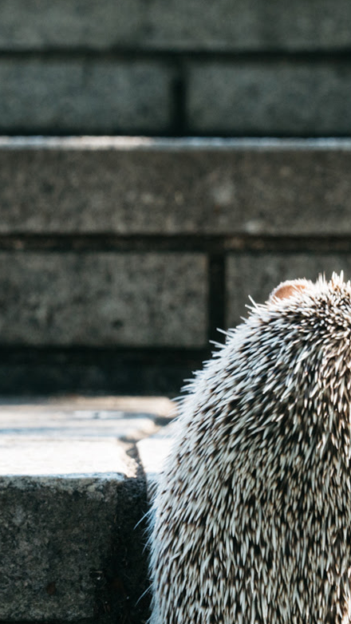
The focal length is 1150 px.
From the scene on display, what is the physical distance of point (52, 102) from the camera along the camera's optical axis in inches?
150

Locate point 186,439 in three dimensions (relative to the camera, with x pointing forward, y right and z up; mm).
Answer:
(2199, 19, -241)

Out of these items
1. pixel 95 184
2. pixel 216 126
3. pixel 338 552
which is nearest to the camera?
pixel 338 552

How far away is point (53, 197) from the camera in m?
3.24

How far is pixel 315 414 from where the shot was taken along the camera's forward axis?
2.06m

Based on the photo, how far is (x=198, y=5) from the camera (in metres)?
3.90

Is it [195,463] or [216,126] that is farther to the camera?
[216,126]

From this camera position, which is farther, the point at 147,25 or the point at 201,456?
the point at 147,25

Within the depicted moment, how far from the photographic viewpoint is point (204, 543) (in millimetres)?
2069

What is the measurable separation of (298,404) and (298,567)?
0.28 meters

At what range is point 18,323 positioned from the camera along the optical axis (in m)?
3.25

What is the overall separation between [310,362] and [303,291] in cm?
31

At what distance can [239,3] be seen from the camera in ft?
12.8

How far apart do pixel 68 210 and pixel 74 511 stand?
1.27 metres

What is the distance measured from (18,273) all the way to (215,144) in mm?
674

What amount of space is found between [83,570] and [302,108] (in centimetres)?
218

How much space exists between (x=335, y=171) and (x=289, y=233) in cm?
22

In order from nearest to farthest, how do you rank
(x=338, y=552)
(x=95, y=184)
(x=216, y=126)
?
(x=338, y=552) → (x=95, y=184) → (x=216, y=126)

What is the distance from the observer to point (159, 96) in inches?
152

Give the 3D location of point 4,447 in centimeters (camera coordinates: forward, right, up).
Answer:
(246, -37, -29)

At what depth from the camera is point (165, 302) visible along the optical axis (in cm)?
325

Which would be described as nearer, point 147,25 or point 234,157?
point 234,157

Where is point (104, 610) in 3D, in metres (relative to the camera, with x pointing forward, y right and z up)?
(2.20, -0.14, -0.57)
